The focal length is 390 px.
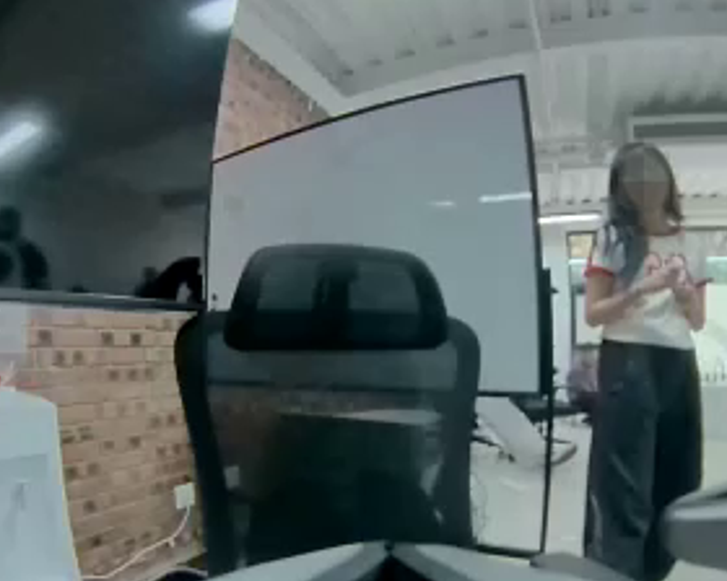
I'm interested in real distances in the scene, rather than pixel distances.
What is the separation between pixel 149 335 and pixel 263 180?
0.672 m

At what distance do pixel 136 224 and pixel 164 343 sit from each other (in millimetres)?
896

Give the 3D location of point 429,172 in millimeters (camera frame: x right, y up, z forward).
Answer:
(184, 334, 1094)

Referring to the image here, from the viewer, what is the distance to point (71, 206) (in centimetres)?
43.3

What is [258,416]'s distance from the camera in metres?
0.562

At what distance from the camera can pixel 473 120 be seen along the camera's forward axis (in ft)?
3.439

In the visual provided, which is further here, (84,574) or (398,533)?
(84,574)

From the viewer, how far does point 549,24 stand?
2.054 m

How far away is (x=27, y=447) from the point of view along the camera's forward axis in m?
0.563

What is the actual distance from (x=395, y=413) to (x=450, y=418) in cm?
9.7

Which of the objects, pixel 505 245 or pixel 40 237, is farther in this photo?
pixel 505 245

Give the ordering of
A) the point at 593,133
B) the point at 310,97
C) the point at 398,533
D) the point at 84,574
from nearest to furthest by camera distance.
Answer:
the point at 398,533
the point at 84,574
the point at 310,97
the point at 593,133

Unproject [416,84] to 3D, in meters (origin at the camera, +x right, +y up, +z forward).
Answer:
(0.337, 1.344, 2.449)

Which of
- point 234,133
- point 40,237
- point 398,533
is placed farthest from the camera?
point 234,133

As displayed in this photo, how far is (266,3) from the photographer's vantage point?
6.031ft

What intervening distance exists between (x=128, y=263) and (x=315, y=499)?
0.447 meters

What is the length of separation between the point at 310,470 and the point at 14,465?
57.0 centimetres

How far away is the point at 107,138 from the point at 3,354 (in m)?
0.514

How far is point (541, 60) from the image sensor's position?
2.175 m

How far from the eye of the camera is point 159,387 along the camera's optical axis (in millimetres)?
1238

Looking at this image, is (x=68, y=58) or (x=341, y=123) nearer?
(x=68, y=58)

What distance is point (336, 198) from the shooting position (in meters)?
1.231

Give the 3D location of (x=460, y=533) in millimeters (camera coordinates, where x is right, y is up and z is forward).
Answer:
(170, -412, 578)
